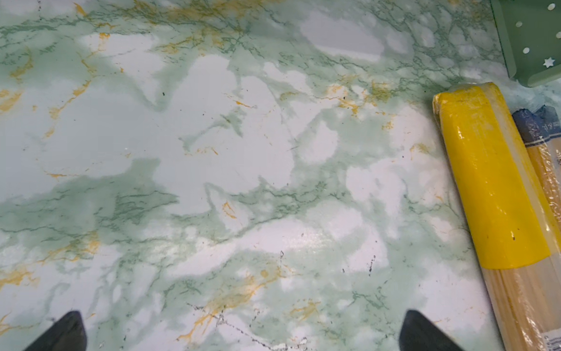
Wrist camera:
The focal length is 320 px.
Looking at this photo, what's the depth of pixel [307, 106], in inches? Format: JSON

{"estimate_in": 10.1}

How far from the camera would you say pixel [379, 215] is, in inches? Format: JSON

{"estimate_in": 10.6}

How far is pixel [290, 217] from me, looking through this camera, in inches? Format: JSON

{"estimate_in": 9.2}

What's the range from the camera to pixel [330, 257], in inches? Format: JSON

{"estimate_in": 9.6}

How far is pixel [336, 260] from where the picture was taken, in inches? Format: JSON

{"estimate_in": 9.7}

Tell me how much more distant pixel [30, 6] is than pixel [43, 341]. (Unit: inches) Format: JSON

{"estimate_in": 3.9}

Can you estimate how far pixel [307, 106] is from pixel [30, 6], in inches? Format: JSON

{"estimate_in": 7.9}

